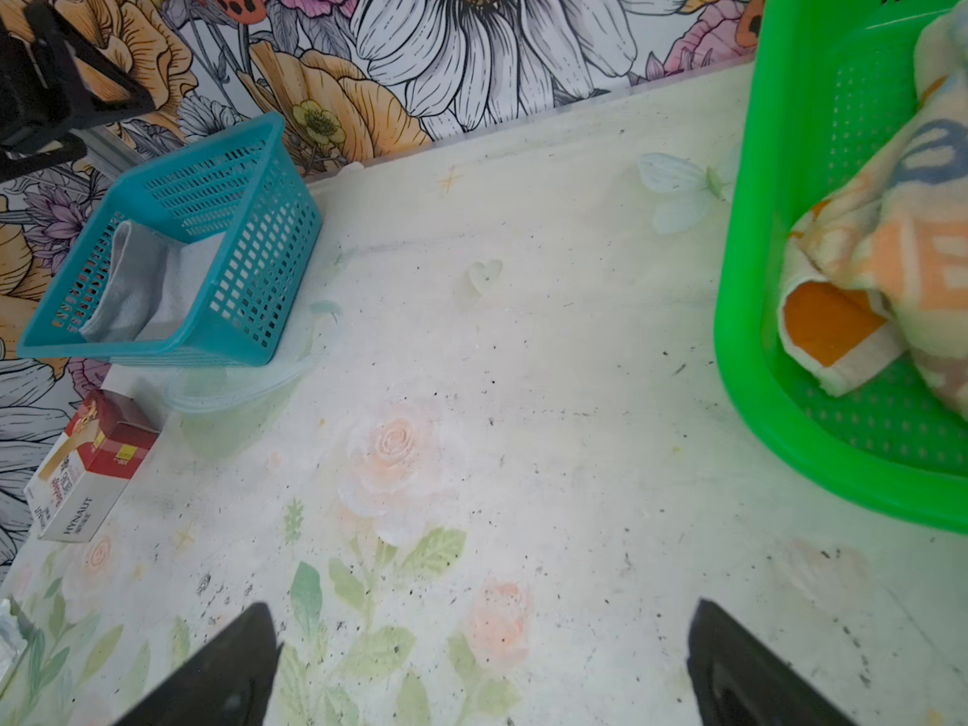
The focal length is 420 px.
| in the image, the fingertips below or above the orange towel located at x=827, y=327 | below |
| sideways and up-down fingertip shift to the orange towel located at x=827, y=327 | right: 19.0 centimeters / up: 1.2 centimeters |
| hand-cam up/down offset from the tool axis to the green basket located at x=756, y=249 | up: 5.5 centimeters |
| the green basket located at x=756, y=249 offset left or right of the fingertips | right: 12.3 centimeters |
